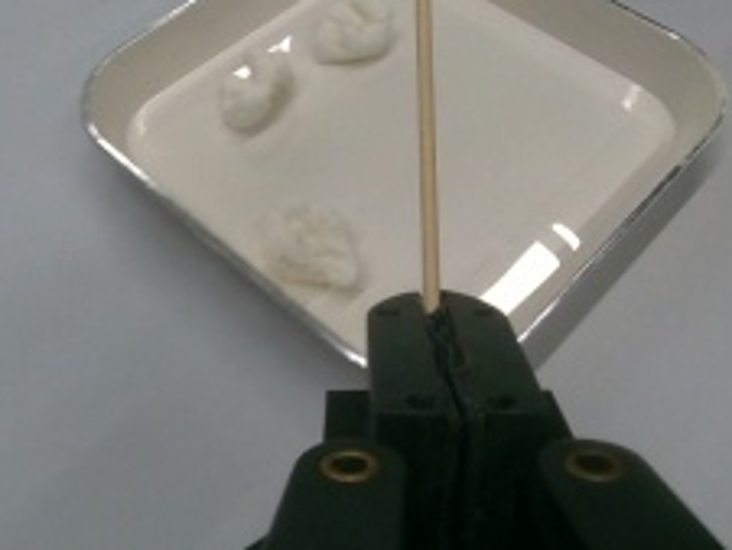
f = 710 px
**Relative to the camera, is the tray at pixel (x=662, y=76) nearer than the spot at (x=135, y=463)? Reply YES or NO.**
NO

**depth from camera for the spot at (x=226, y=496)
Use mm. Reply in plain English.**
159 mm from the camera.

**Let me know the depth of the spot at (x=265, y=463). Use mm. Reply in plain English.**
163 mm.

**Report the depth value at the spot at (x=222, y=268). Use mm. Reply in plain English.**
Roughly 194 mm.

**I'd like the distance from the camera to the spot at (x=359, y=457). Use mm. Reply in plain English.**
Roughly 73 mm from the viewpoint.

